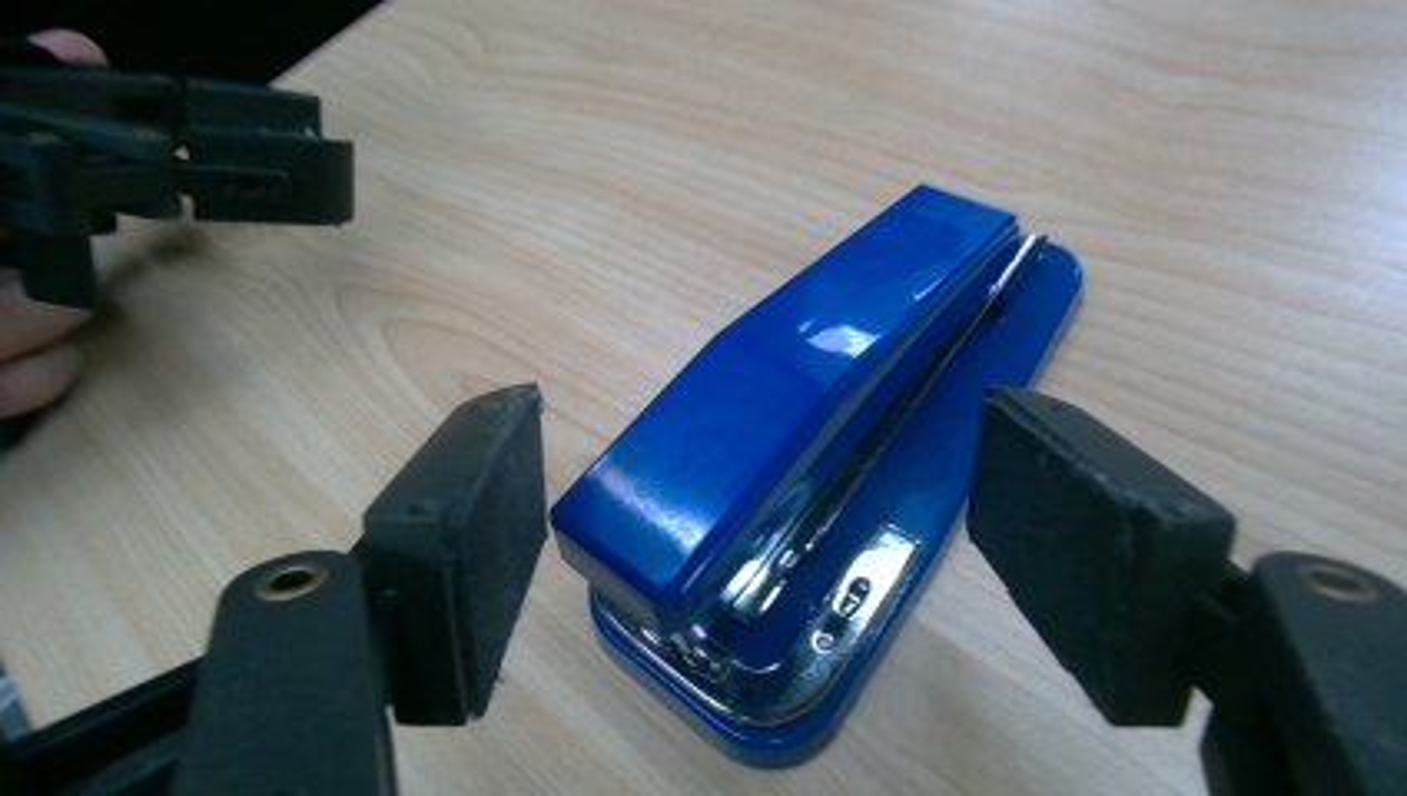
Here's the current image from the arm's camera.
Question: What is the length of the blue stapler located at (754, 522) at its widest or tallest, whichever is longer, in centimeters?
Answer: 11.6cm

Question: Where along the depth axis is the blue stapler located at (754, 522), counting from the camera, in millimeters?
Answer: 107mm

